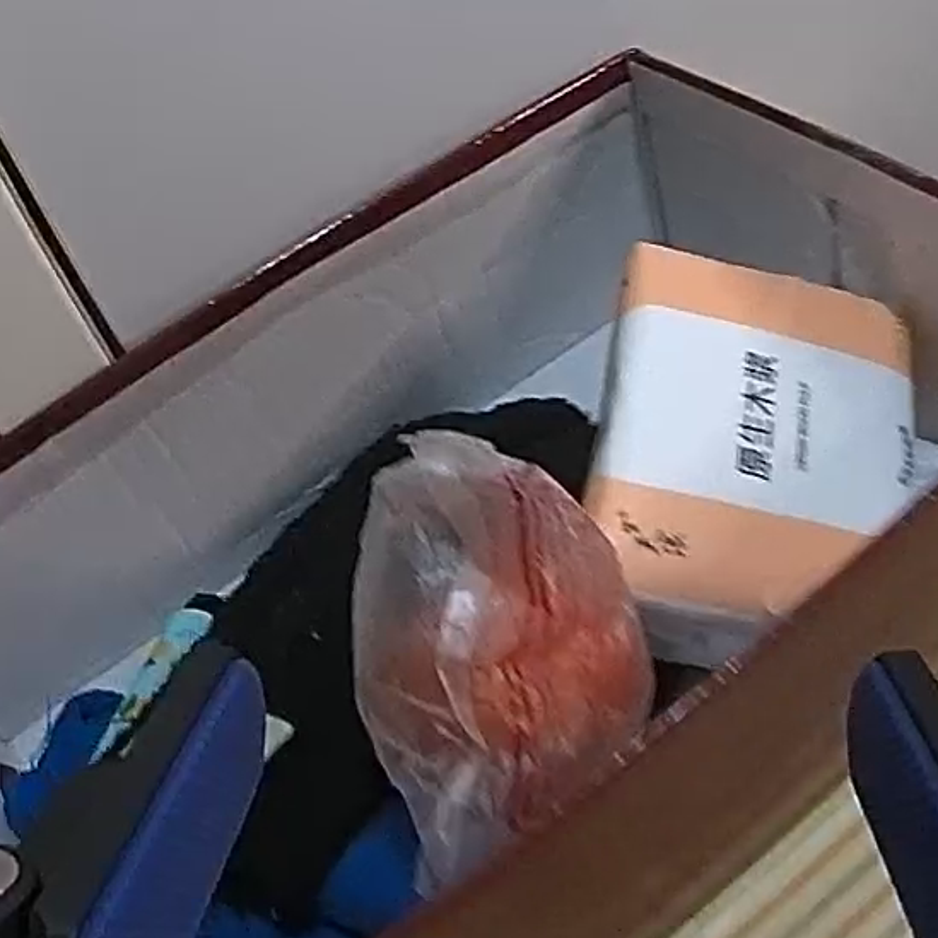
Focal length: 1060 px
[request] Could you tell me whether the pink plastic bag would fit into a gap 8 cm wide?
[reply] Yep
